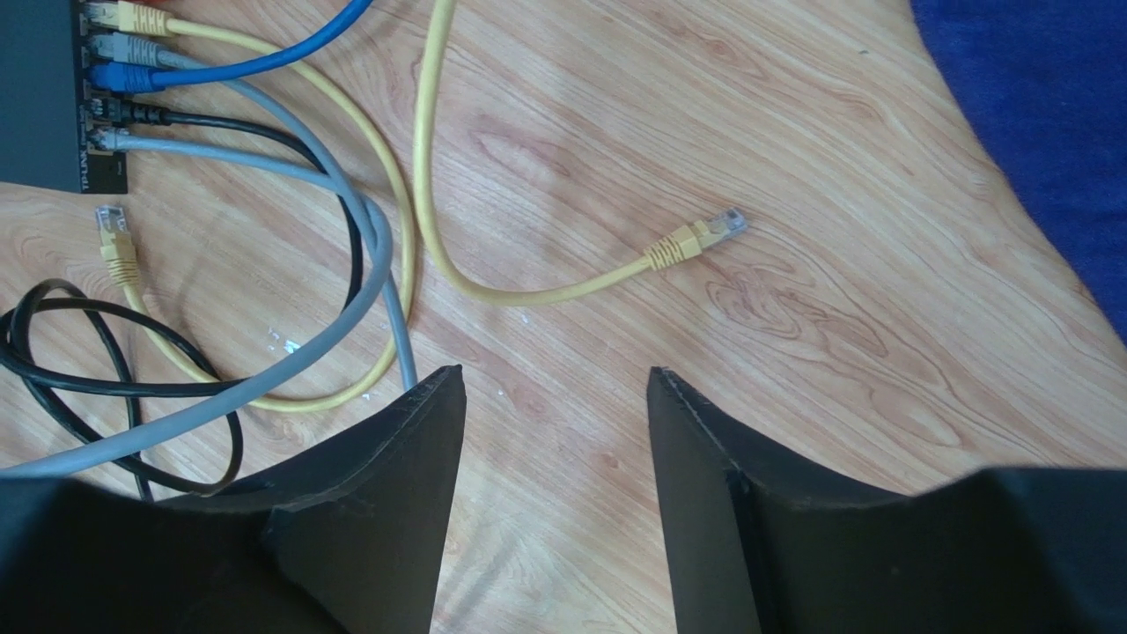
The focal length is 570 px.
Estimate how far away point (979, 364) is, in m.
0.239
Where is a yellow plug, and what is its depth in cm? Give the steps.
Position in the image: (682, 245)
Endpoints: (649, 261), (742, 215)
Size in the image = √((742 − 649)² + (261 − 215)²) = 104 px
Real size ≈ 4.3 cm
Distance = focal length × real size / size in the image = 570 × 4.3 / 104 = 23.6 cm
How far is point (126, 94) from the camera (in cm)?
28.6
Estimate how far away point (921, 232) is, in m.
0.234
